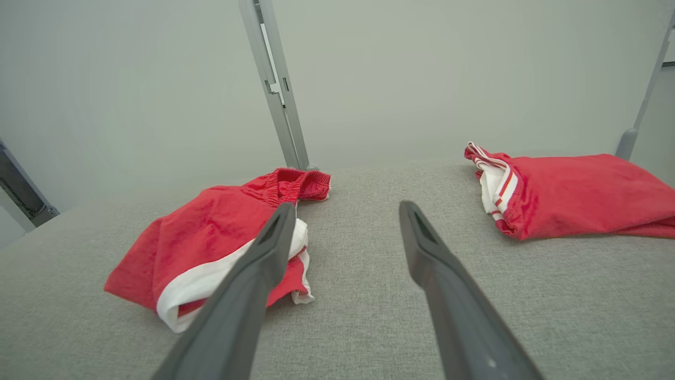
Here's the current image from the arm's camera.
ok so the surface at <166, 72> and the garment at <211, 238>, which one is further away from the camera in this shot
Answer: The surface at <166, 72>.
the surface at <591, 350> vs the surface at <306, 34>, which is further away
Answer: The surface at <306, 34>.
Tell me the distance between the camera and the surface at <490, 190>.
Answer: About 28.4 cm.
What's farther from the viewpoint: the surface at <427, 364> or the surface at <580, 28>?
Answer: The surface at <580, 28>.
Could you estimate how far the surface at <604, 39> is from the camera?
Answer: About 59.1 cm.
